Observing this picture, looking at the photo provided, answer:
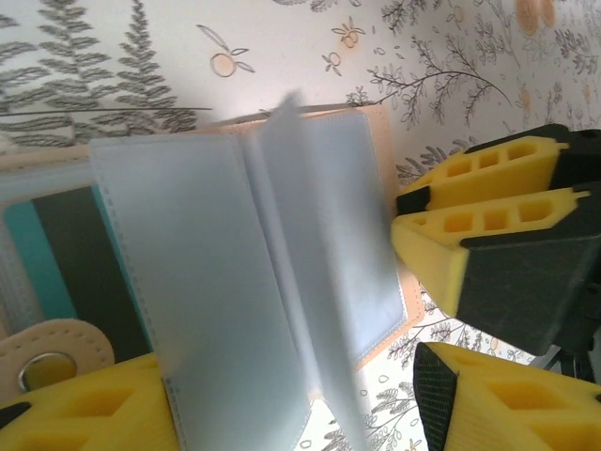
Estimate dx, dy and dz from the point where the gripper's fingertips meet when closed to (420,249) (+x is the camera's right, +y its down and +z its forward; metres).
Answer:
(0.042, -0.026, 0.043)

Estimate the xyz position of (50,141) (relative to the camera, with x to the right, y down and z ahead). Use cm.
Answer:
(-6.6, -2.2, 9.4)

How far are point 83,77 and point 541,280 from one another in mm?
147

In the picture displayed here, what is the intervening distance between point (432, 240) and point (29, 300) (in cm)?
11.9

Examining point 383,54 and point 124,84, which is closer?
point 124,84

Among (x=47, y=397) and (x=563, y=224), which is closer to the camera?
(x=47, y=397)

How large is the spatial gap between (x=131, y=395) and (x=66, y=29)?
3.66 inches

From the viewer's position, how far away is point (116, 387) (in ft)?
0.231

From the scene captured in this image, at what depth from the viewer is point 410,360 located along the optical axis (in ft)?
0.600

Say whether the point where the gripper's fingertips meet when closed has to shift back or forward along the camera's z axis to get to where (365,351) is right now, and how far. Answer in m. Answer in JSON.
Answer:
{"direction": "forward", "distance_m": 0.065}

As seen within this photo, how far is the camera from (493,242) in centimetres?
11.4

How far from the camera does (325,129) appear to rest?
0.446 ft

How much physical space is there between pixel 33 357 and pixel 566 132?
18.2cm

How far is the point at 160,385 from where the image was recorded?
7.0cm

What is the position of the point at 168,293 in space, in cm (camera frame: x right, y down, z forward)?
(-2.8, 1.4, 7.7)

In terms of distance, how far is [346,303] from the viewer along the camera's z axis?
5.72 inches

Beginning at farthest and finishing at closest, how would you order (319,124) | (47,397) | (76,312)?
(319,124) → (76,312) → (47,397)

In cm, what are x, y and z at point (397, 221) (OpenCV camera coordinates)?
(3.8, -0.2, 14.8)

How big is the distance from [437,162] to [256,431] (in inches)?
6.25

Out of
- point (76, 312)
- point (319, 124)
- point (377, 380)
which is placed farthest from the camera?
point (377, 380)

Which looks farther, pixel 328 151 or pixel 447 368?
pixel 328 151

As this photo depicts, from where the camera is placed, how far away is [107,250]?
9.5 centimetres

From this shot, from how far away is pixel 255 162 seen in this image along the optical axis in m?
0.112

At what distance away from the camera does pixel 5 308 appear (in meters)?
0.083

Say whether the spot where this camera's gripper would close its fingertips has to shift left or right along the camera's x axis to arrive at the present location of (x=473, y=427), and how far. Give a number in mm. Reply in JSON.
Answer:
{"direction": "right", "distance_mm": 28}

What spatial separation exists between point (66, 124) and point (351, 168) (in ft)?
0.315

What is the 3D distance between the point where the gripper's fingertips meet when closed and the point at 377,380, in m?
0.089
